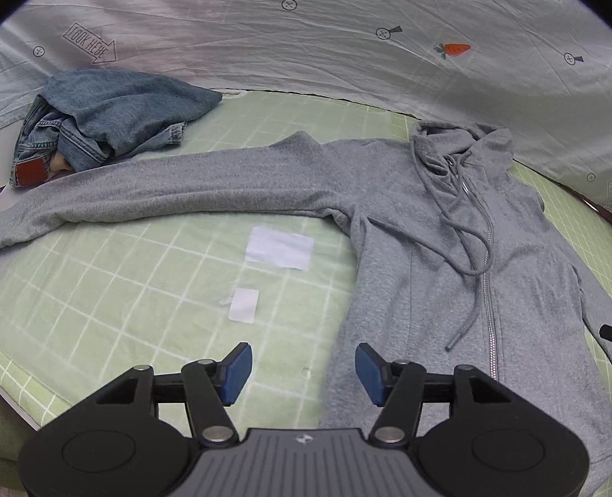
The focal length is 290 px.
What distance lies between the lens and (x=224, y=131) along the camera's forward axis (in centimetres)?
40.0

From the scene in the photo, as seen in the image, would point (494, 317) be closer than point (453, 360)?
No

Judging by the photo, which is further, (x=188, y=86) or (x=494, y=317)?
(x=188, y=86)

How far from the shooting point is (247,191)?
285 mm

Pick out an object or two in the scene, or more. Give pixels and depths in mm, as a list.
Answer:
- green checked mat (109, 289): 218 mm
- grey hoodie (440, 239): 289 mm

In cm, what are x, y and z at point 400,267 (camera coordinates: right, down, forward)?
(8.0, 1.5, 23.8)

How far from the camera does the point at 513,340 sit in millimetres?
221

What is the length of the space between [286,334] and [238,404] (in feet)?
0.210

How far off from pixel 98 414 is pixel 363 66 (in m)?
0.638

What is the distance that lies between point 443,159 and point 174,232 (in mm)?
366

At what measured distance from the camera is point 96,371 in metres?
0.170

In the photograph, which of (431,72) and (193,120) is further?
(431,72)

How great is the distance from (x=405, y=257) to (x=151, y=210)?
25.7cm

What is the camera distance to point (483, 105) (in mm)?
482

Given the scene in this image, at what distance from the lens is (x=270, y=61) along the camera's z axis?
1.670ft

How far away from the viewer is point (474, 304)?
0.242 metres

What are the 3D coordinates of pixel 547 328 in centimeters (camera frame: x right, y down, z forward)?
(27.0, 7.8, 23.3)

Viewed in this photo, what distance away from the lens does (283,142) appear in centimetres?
36.4
